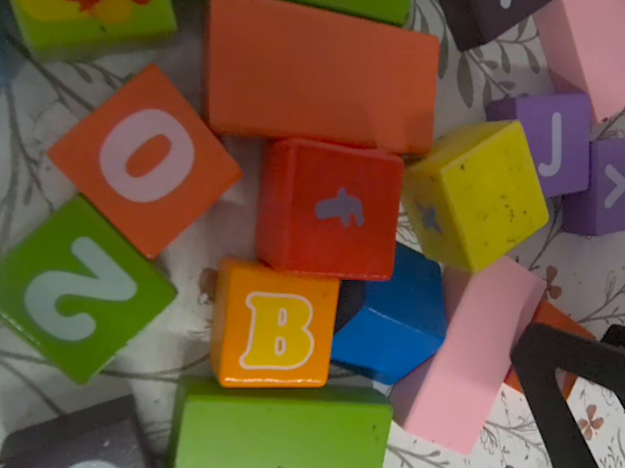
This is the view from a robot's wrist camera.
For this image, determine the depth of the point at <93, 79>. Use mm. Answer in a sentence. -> The point at <93, 79> is at a depth of 142 millimetres.
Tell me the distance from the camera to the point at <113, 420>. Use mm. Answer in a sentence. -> The point at <113, 420> is at a depth of 136 millimetres.
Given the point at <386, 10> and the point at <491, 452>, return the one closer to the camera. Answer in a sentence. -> The nearer to the camera, of the point at <386, 10> and the point at <491, 452>, is the point at <386, 10>.
